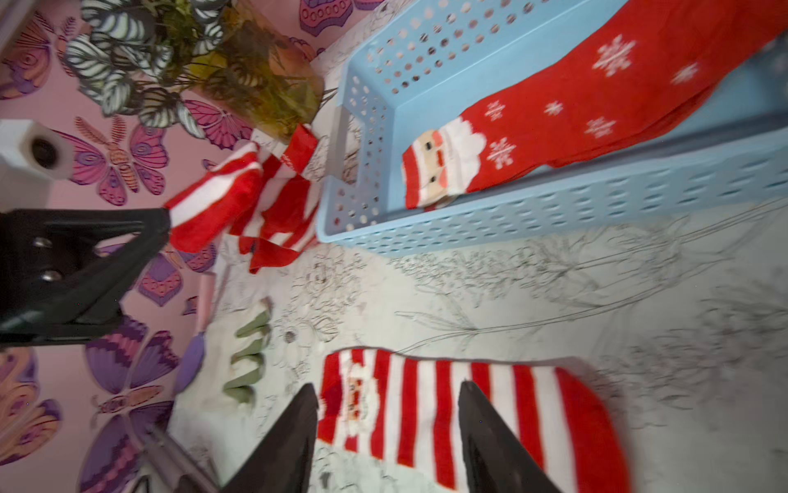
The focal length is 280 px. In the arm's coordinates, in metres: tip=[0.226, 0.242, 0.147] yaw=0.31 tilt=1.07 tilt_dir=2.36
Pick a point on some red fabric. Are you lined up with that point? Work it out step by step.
Red fabric: pixel (600, 466)
Going straight down, the gripper lands at: (515, 390)
Error right in the picture ≈ 0.040 m
Error up in the picture ≈ -0.033 m
Picture right, in the arm's axes = (cos(yaw), sin(yaw)) = (cos(0.31), sin(0.31)) = (0.952, 0.305)
Picture up, in the arm's axes = (-sin(yaw), cos(yaw)) = (-0.305, 0.952)
Move = error right × picture right + error up × picture up = 0.040 × (0.952, 0.305) + (-0.033) × (-0.305, 0.952) = (0.048, -0.019) m
New position = tip + move = (0.226, 0.242) + (0.048, -0.019) = (0.274, 0.223) m
Distance to move = √(0.048² + (-0.019)²) = 0.052 m
Lined up (within 0.02 m)? 0.052 ≥ 0.02, so no
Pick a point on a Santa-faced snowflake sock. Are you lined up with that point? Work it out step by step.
Santa-faced snowflake sock: pixel (644, 70)
Going straight down, the gripper lands at: (515, 390)
Error right in the picture ≈ 0.116 m
Error up in the picture ≈ 0.172 m
Picture right, in the arm's axes = (cos(yaw), sin(yaw)) = (cos(0.31), sin(0.31)) = (0.952, 0.305)
Picture up, in the arm's axes = (-sin(yaw), cos(yaw)) = (-0.305, 0.952)
Move = error right × picture right + error up × picture up = 0.116 × (0.952, 0.305) + 0.172 × (-0.305, 0.952) = (0.058, 0.199) m
New position = tip + move = (0.226, 0.242) + (0.058, 0.199) = (0.284, 0.441) m
Distance to move = √(0.058² + 0.199²) = 0.207 m
Lined up (within 0.02 m)? 0.207 ≥ 0.02, so no
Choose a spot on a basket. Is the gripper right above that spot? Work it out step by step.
Basket: pixel (436, 60)
Going straight down, the gripper lands at: (515, 390)
Error right in the picture ≈ -0.019 m
Error up in the picture ≈ 0.294 m
Picture right, in the arm's axes = (cos(yaw), sin(yaw)) = (cos(0.31), sin(0.31)) = (0.952, 0.305)
Picture up, in the arm's axes = (-sin(yaw), cos(yaw)) = (-0.305, 0.952)
Move = error right × picture right + error up × picture up = -0.019 × (0.952, 0.305) + 0.294 × (-0.305, 0.952) = (-0.108, 0.274) m
New position = tip + move = (0.226, 0.242) + (-0.108, 0.274) = (0.118, 0.516) m
Distance to move = √((-0.108)² + 0.274²) = 0.295 m
Lined up (within 0.02 m)? 0.295 ≥ 0.02, so no
